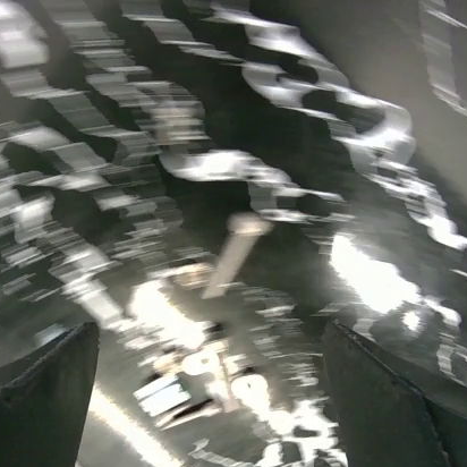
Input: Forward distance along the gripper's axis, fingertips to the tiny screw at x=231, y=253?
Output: approx. 0.079 metres
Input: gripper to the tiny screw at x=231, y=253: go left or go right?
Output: right
